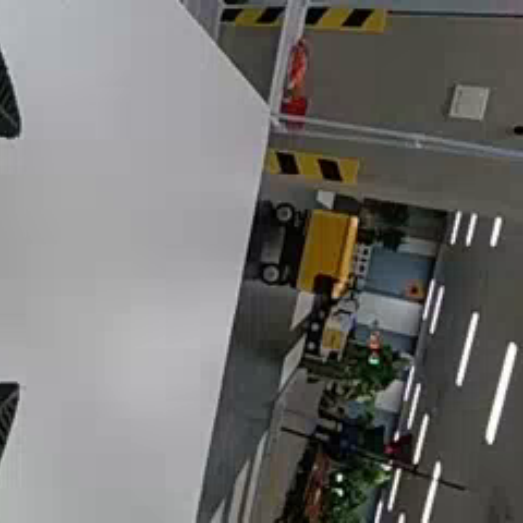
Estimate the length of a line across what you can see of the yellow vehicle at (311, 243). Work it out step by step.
Actual span ≈ 69.8 cm
Endpoints: (302, 289), (319, 210)
Span in the image = √((319 − 302)² + (289 − 210)²) = 81 px
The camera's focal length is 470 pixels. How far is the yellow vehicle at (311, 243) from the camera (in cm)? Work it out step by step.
Distance from the camera = focal length × actual span / span in the image = 470 × 69.8 / 81 = 405.0 cm
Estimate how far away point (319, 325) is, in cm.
864.4
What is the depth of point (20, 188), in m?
0.218
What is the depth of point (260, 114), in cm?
54.4
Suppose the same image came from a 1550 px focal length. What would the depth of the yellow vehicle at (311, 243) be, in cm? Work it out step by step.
Distance from the camera = focal length × actual span / span in the image = 1550 × 69.8 / 81 = 1335.7 cm
